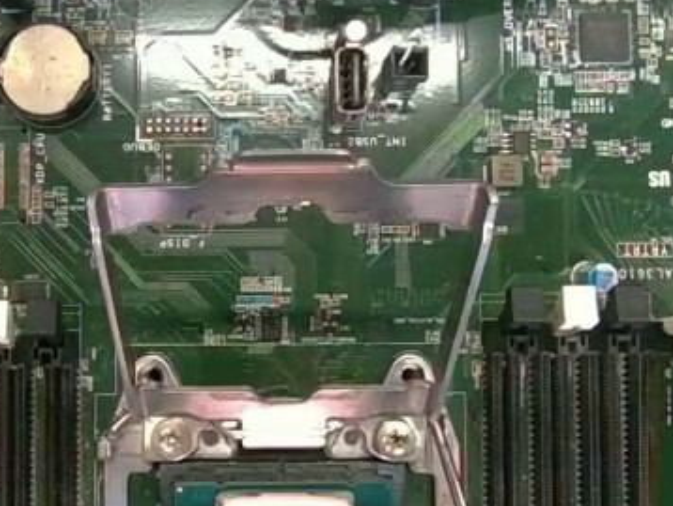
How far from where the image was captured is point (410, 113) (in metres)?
0.168

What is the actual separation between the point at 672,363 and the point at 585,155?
4.8 cm

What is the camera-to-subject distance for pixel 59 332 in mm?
141

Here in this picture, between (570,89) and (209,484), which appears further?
(570,89)

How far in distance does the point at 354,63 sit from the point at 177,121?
0.131ft

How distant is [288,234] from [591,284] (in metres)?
0.064

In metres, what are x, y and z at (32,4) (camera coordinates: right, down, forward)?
(-0.067, -0.055, 0.159)

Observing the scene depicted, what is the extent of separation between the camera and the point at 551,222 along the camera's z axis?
0.170m

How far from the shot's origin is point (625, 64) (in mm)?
174

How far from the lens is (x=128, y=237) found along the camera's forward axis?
0.158 meters

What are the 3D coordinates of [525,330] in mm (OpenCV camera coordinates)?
(38, 16, 157)

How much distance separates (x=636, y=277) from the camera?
0.561ft

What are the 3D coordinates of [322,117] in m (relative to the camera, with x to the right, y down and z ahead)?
(-0.003, -0.030, 0.166)

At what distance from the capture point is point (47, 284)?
156 mm

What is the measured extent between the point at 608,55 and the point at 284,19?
72 mm

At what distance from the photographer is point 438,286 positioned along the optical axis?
166 mm

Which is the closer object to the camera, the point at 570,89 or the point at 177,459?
the point at 177,459

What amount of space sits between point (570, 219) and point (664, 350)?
0.108 ft

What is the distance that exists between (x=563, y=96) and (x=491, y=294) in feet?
0.152

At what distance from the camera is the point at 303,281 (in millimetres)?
162
